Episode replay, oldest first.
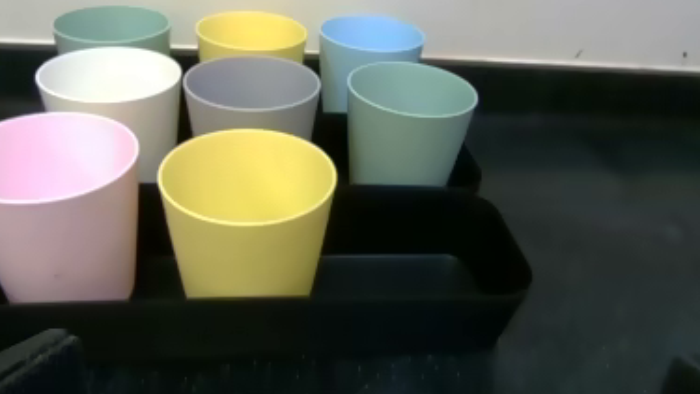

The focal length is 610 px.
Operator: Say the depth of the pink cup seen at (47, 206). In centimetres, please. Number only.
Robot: 23.1
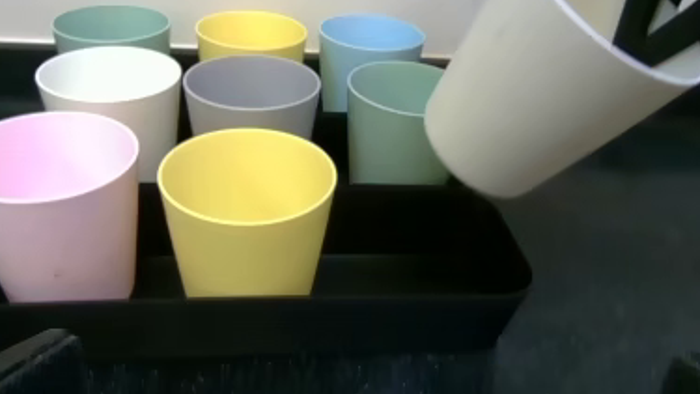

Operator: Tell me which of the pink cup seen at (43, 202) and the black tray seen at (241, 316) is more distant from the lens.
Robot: black tray
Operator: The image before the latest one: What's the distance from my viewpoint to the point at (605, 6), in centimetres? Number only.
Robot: 51.2
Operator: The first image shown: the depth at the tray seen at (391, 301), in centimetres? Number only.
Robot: 27.4
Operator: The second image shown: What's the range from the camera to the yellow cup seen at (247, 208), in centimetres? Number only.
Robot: 31.3
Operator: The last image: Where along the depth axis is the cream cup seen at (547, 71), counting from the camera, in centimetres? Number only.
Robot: 19.4
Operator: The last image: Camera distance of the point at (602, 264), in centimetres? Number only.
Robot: 38.4
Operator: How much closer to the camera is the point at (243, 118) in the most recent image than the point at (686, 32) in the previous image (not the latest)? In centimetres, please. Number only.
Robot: 21.0
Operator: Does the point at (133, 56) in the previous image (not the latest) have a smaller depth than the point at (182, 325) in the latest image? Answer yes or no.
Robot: No.
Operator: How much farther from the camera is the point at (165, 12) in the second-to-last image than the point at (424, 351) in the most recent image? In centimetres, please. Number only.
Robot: 18.0
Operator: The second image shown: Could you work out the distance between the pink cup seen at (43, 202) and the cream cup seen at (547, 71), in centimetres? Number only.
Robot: 18.9
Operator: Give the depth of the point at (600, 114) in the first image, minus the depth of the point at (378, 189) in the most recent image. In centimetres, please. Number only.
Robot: 21.9
